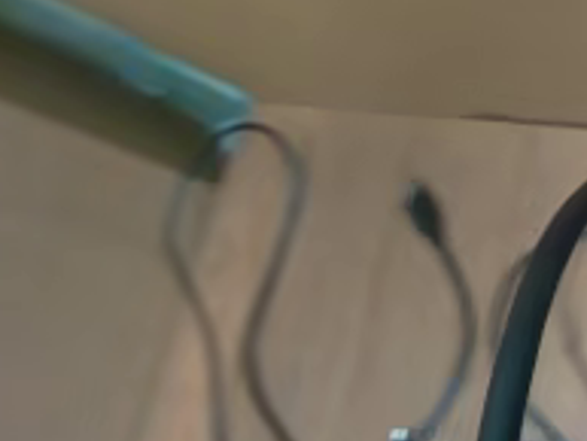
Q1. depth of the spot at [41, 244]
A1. 67.0 cm

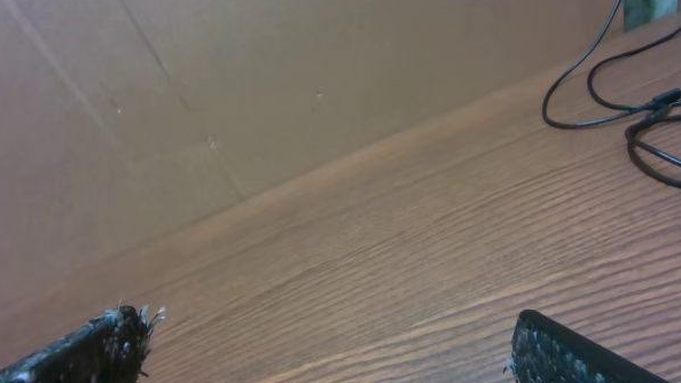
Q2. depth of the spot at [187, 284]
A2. 48.9 cm

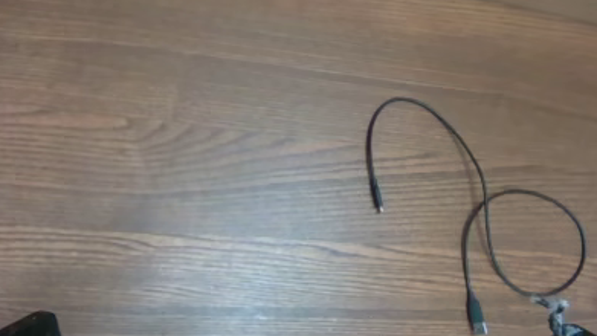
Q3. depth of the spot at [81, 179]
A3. 50.9 cm

